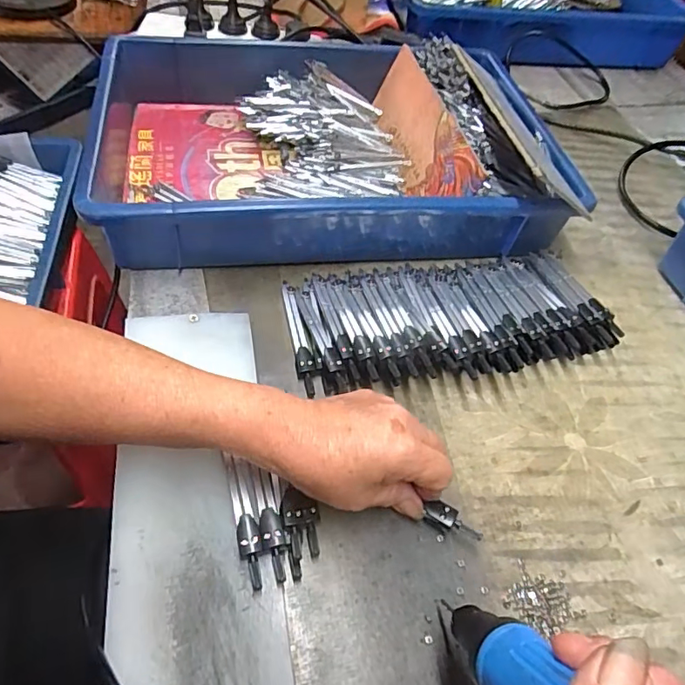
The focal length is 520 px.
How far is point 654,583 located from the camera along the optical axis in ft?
1.08

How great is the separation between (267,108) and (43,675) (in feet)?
1.72

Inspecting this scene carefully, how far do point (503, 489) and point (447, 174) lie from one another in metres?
0.28

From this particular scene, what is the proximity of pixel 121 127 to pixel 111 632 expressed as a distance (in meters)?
0.48

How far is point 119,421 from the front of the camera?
0.27m

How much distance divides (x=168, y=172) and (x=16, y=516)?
33.4 centimetres

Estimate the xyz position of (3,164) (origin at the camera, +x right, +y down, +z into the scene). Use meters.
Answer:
(-0.432, -0.227, 0.660)

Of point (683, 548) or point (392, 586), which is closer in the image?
point (392, 586)

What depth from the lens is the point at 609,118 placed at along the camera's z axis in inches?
26.04

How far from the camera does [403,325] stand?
40.3cm

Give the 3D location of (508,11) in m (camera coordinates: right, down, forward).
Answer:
(0.217, -0.432, 0.676)

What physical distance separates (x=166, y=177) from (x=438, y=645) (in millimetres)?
456

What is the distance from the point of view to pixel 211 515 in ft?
1.03

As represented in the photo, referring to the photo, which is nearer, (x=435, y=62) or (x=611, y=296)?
(x=611, y=296)

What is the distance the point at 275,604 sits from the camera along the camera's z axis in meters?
0.29

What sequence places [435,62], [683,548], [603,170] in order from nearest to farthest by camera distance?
[683,548] < [435,62] < [603,170]

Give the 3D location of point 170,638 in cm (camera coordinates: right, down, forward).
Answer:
(-9.1, 15.6, 27.3)

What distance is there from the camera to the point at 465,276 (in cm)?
45.5

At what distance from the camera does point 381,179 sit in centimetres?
52.7

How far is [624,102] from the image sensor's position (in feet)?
2.28

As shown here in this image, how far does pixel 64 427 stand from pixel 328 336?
7.61 inches

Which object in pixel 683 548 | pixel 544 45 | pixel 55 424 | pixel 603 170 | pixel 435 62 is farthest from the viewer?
pixel 544 45
